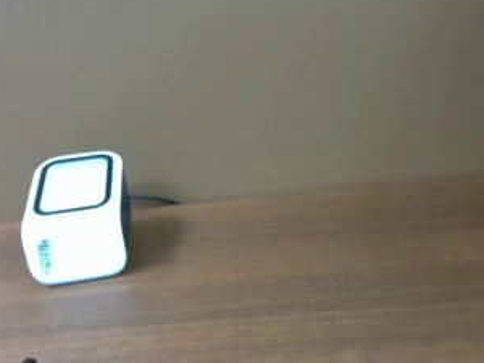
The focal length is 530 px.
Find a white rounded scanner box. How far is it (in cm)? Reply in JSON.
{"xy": [75, 228], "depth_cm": 47.7}
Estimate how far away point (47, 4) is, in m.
0.534
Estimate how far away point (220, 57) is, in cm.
57.1
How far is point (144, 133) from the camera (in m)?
0.602
